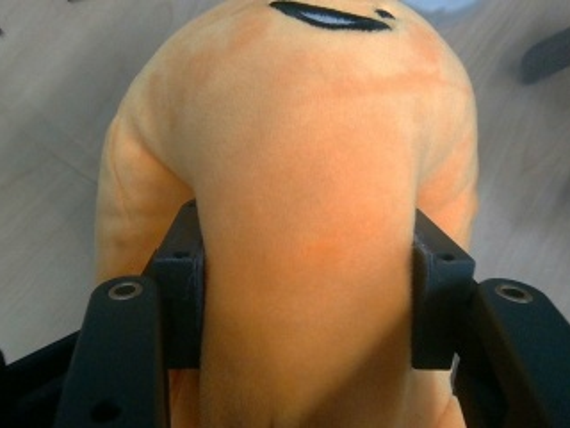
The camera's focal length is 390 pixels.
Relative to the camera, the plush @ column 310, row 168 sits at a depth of 8.1 cm.
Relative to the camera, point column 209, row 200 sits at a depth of 8.6 cm.
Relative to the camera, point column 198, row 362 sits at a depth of 8.0 cm.
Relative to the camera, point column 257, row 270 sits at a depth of 7.9 cm.
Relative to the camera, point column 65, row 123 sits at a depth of 20.2 cm.
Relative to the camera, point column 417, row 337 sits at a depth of 8.1 cm.
